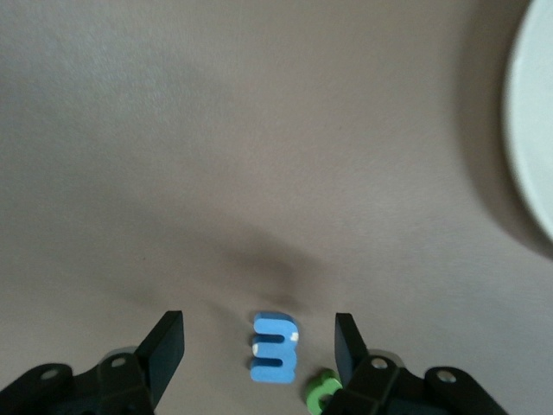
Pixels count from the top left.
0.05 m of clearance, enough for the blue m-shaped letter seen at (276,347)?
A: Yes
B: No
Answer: A
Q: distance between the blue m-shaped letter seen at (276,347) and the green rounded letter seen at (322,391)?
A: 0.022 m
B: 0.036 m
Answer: B
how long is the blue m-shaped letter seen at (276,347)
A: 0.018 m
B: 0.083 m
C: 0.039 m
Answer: C
